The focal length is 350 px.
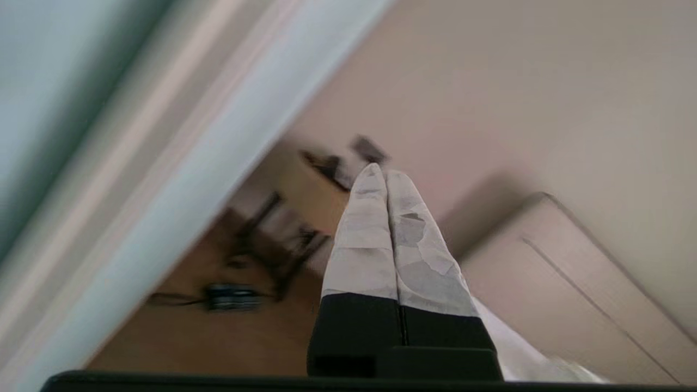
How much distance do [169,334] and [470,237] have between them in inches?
62.52

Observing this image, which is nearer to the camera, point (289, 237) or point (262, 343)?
point (262, 343)

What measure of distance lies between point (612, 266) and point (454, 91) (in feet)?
4.412

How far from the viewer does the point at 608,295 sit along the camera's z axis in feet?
6.567

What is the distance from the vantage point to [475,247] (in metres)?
2.040

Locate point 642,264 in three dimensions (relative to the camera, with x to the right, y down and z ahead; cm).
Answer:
(166.6, 38.0, 195.7)

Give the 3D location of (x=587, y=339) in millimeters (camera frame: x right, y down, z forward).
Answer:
(1434, 853, 2071)

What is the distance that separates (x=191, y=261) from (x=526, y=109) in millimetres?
1808

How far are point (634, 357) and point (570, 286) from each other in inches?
24.37

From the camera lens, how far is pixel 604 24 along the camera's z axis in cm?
167.4

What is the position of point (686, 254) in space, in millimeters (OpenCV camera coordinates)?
(1892, 321, 1933)

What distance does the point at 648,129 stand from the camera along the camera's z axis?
1787 mm

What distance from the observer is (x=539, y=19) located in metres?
1.696

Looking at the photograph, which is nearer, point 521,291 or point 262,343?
point 262,343

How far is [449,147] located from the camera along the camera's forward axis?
1.919 m

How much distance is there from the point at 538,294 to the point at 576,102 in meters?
1.096

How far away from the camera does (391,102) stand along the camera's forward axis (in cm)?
187.4

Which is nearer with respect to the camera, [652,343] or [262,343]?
[262,343]

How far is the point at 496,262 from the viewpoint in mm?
2013

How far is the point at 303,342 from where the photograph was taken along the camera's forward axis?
63.70 inches

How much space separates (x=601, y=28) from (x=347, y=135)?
1356mm
